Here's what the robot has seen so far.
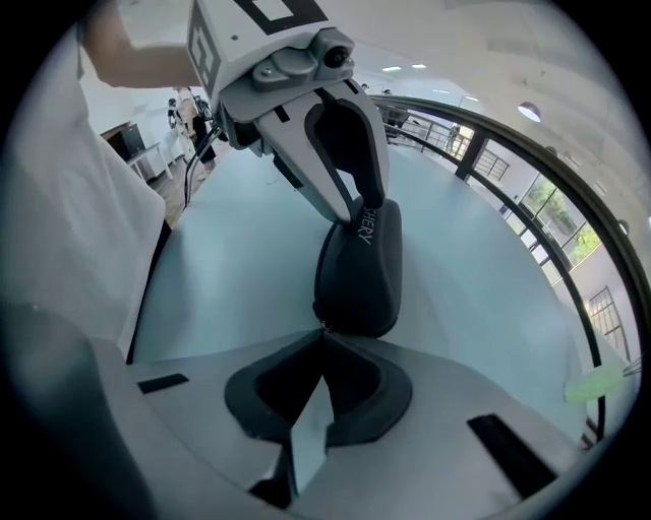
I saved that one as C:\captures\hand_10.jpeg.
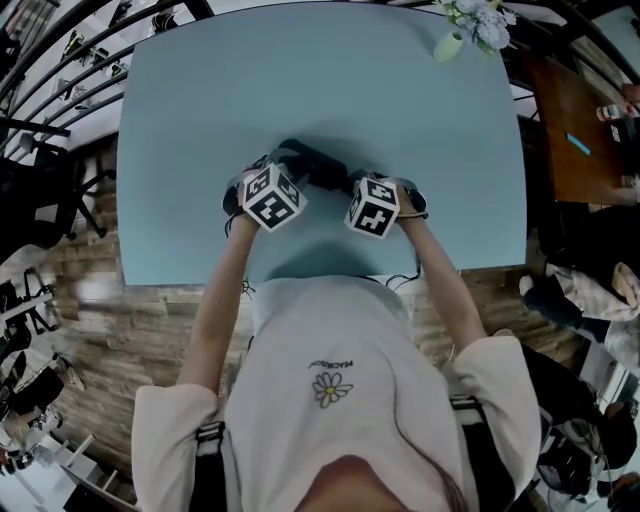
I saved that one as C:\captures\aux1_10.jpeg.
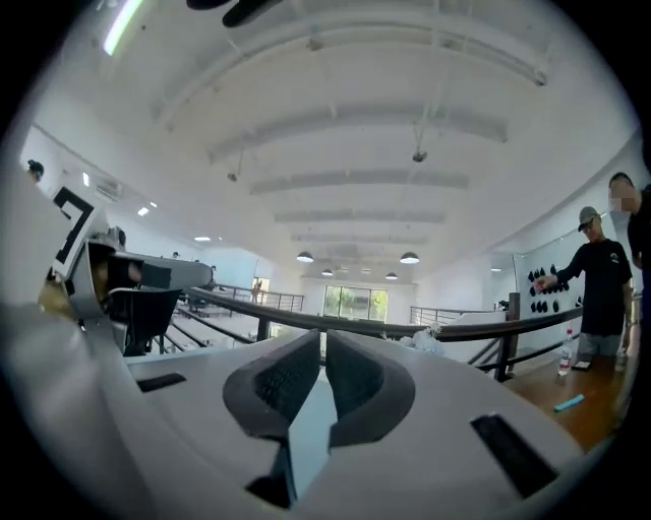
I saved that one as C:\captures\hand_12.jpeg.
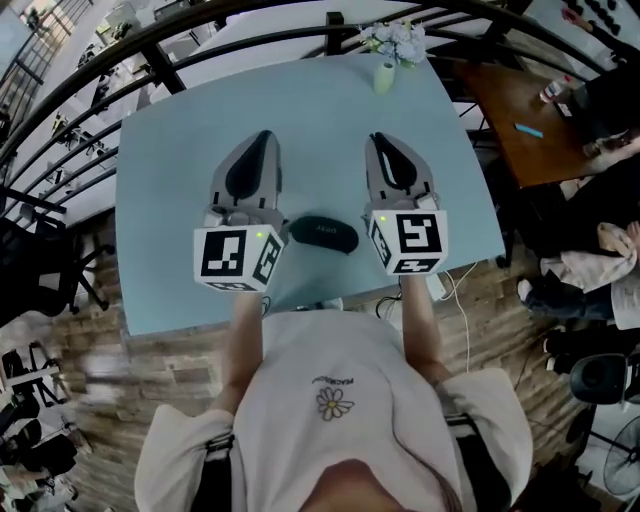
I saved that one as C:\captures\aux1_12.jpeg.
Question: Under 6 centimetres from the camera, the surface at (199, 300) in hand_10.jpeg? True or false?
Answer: False.

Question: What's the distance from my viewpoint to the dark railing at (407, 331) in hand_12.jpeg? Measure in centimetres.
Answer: 61.0 centimetres.

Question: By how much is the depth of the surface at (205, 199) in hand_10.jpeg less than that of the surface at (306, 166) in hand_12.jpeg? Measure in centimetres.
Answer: 265.5 centimetres.

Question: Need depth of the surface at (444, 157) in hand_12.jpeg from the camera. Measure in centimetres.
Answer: 209.8 centimetres.

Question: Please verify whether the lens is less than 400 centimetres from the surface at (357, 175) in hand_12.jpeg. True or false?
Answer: True.

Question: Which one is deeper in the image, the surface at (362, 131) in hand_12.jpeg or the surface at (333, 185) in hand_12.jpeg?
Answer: The surface at (333, 185) in hand_12.jpeg.

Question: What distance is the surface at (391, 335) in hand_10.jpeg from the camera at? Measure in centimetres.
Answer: 12.7 centimetres.

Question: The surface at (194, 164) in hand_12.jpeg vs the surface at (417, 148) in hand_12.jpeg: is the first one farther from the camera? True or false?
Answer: True.

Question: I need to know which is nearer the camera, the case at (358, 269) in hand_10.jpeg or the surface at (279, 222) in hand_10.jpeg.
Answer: The case at (358, 269) in hand_10.jpeg.

